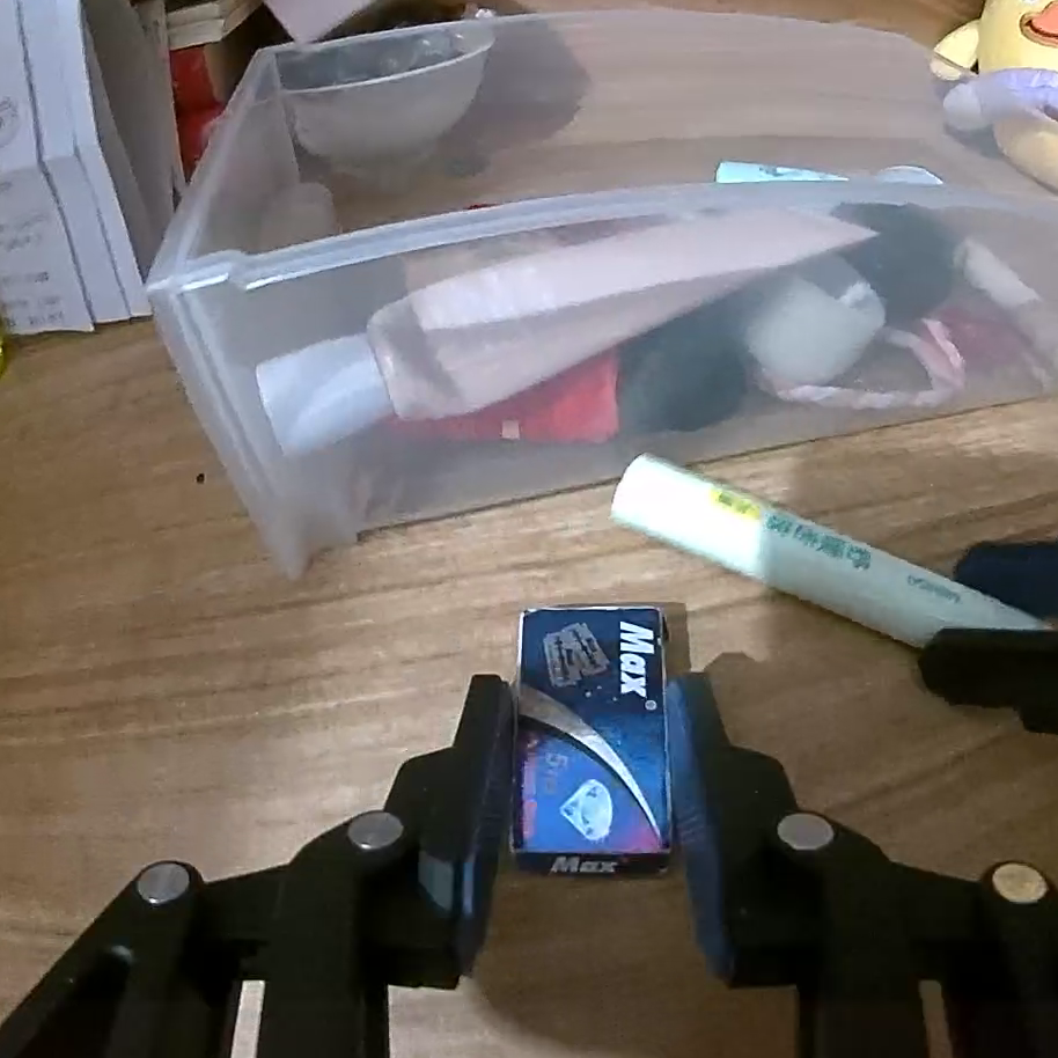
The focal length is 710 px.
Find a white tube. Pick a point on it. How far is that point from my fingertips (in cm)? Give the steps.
Where the fingertips would meet: at (591, 703), depth ≈ 13.1 cm
White tube: at (692, 514), depth ≈ 14.4 cm
Forward = object depth - fingertip depth = 14.4 - 13.1 = 1.3 cm
Right of the fingertips ≈ 2.1 cm
Down from the fingertips ≈ -3.6 cm
Distance = √(forward² + right² + down²) = √(1.3² + 2.1² + (-3.6)²) = 4.4 cm
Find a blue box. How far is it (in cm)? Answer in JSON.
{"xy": [589, 681], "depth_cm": 12.6}
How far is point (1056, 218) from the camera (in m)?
0.127
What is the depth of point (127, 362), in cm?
19.7
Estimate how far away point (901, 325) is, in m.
0.146
